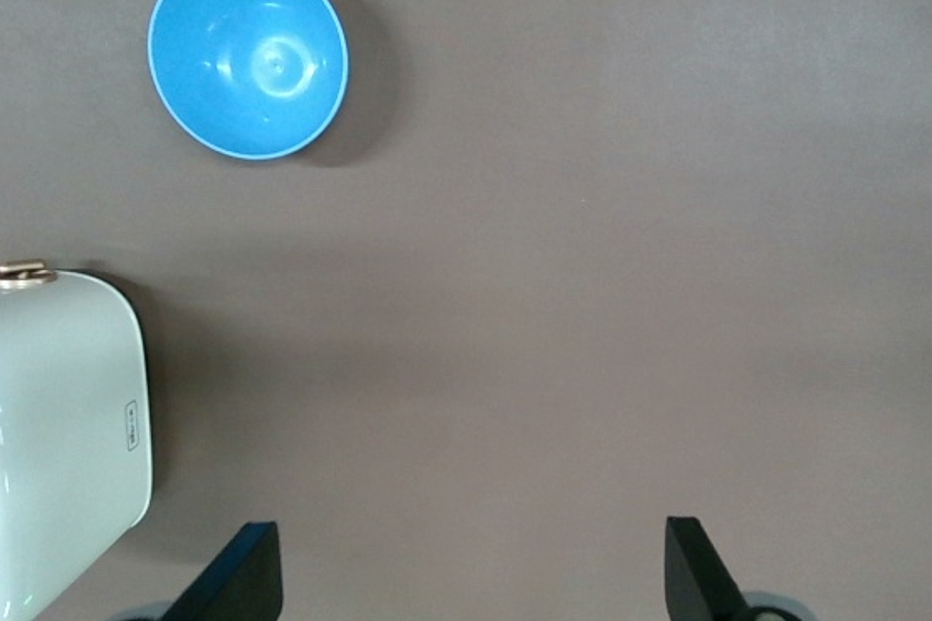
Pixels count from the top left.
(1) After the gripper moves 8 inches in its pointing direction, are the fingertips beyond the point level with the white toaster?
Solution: Nope.
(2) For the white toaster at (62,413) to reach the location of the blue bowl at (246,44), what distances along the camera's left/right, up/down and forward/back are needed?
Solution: Right 4.4 inches, up 10.3 inches, forward 1.2 inches.
